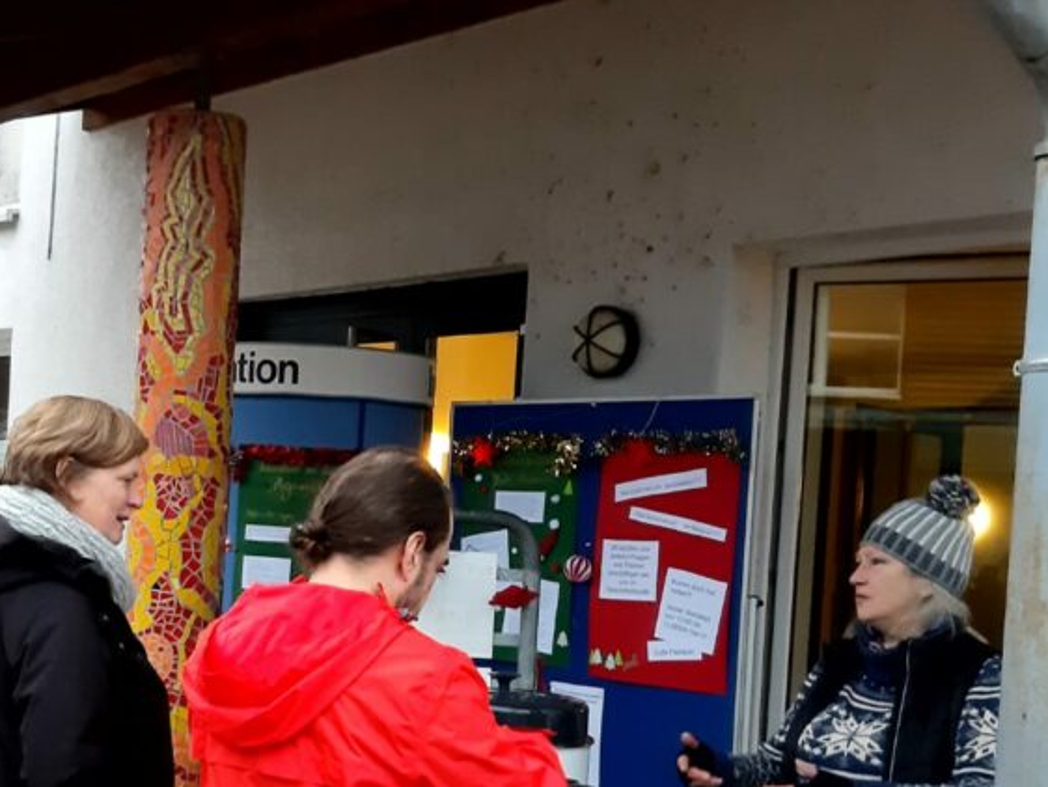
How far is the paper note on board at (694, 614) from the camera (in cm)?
587.1
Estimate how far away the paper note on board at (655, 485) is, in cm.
593.4
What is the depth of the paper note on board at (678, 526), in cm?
590.2
